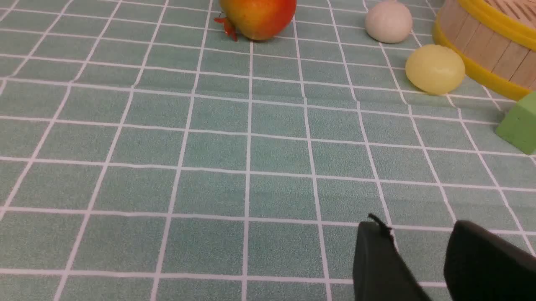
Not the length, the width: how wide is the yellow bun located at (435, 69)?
5 cm

